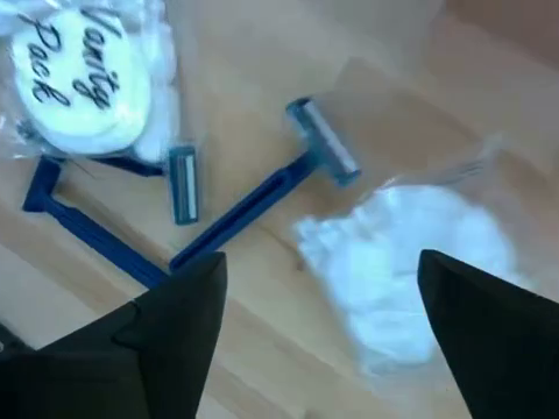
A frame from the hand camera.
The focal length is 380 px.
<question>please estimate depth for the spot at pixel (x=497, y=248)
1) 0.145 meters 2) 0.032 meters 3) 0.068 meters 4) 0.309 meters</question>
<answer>1</answer>
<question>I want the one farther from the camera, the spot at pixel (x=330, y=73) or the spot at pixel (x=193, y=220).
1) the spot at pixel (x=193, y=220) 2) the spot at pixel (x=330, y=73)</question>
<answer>1</answer>
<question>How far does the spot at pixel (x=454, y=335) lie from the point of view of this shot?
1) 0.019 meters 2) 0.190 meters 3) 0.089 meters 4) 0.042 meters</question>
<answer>3</answer>
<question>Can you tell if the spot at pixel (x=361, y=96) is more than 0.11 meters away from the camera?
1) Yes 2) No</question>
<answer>1</answer>
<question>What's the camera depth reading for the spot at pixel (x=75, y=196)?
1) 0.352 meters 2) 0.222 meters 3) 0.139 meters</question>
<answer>2</answer>
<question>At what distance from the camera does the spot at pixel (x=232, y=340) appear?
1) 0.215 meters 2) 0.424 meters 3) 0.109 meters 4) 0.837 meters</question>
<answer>1</answer>
